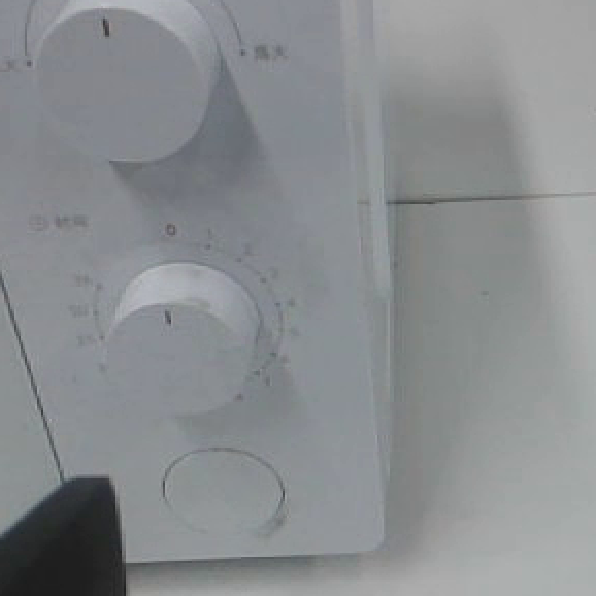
Estimate how far the round button at 221,489 lies from the power knob at 186,324 in the physical scene. -> 7.5 cm
the round button at 221,489 or the power knob at 186,324 nearer to camera -> the power knob
Before the grasp: does the round button at 221,489 fit within a 2 cm grip aperture? (yes/no) -> no
Give me the width of the power knob at 186,324, please. -> 3.7 cm
